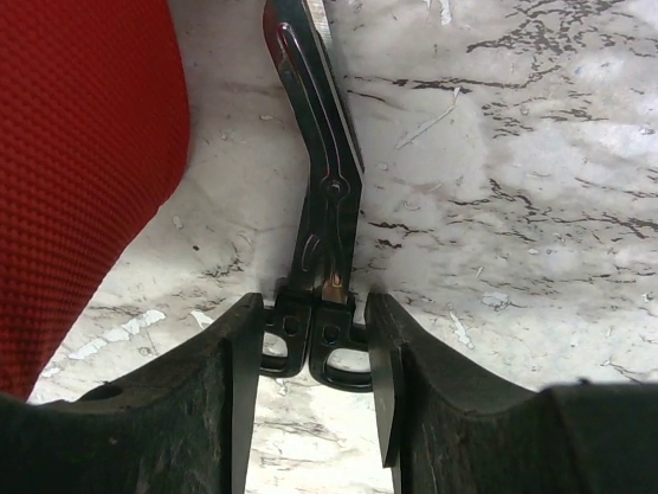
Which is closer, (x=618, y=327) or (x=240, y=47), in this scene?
(x=240, y=47)

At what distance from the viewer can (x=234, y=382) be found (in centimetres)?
10.0

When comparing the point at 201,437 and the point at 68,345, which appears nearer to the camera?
the point at 201,437

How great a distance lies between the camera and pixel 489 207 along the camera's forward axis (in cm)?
12.1

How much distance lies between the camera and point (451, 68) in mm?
99

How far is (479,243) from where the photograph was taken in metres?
0.129

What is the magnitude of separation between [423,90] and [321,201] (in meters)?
0.038

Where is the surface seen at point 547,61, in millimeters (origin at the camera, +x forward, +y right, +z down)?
(95, 46, -39)

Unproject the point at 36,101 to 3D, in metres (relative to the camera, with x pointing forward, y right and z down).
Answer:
(0.063, -0.040, -0.020)

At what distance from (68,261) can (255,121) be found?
56 mm

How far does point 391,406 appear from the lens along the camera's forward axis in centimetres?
9.4

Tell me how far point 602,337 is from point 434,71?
0.338 ft

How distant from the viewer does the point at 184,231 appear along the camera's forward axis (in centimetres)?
14.3

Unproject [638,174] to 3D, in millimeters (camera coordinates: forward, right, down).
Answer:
(109, 74, -17)

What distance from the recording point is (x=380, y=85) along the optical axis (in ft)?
0.342

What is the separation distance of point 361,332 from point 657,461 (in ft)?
0.422

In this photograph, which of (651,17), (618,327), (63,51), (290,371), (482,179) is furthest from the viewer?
(290,371)

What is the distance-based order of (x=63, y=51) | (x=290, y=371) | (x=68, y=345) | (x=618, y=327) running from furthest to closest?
(x=68, y=345) → (x=290, y=371) → (x=618, y=327) → (x=63, y=51)

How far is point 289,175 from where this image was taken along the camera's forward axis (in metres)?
0.124

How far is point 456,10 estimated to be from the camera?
0.092 metres

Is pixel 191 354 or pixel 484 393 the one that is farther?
pixel 191 354

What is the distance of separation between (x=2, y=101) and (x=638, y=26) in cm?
10.9
